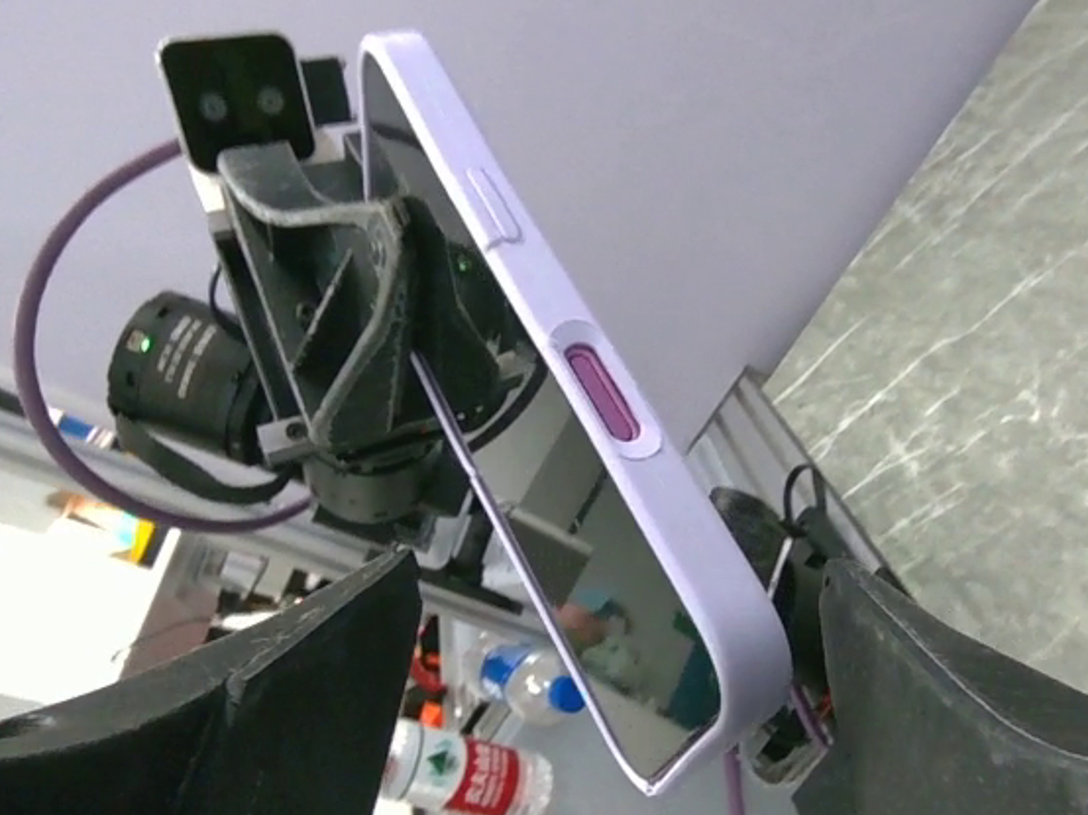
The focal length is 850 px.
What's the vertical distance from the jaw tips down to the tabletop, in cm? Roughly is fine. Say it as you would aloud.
Twenty-nine centimetres.

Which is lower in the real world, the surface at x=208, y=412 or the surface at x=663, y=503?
The surface at x=663, y=503.

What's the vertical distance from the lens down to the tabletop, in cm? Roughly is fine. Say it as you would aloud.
Thirty-five centimetres.

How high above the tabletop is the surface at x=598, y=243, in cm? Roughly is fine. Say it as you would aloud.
Seventeen centimetres.

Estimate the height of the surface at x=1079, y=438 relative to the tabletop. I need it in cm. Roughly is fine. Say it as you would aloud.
Zero centimetres.

